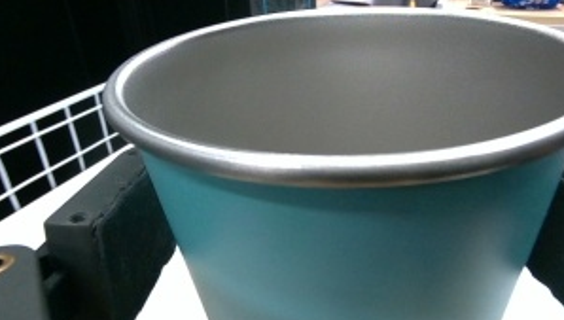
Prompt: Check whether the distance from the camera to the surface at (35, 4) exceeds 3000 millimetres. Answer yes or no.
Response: no

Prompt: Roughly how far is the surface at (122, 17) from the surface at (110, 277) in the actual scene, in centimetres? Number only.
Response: 146.2

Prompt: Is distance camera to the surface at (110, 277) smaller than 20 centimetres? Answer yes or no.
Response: yes

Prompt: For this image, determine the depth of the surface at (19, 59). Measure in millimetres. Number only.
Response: 1109

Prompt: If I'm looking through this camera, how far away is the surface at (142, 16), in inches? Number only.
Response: 53.3

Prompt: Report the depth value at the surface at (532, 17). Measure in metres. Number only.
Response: 1.221

